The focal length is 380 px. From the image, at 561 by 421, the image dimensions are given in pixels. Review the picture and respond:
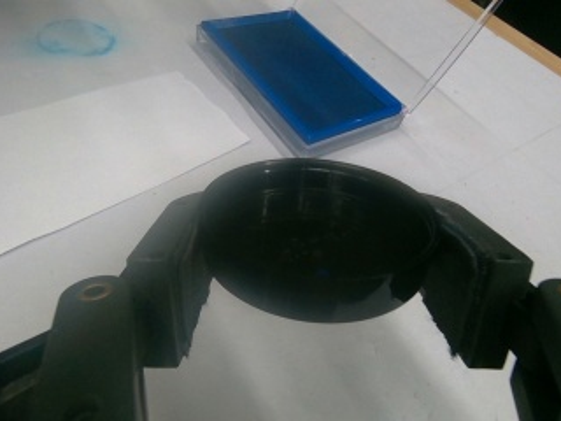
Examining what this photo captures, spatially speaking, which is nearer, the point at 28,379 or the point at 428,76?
the point at 28,379

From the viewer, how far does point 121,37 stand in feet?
0.875

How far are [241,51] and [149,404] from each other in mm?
215

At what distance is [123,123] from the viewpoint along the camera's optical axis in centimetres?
21.6

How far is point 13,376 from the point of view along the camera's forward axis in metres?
0.062

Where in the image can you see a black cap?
[316, 237]

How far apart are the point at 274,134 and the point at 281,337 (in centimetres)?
12.5

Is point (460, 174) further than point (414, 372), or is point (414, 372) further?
point (460, 174)

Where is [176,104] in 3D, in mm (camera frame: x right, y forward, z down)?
(-64, 235, -66)

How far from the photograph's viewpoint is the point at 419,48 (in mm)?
346

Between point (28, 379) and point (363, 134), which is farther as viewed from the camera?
point (363, 134)

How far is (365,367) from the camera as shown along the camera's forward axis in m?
0.158

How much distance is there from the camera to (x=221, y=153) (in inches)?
8.55

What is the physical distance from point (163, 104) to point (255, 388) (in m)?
0.171

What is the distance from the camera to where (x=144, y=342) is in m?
0.071

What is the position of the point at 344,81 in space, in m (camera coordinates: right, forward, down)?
(0.044, 0.260, -0.088)

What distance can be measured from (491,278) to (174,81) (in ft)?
0.751

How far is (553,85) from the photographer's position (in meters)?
0.355
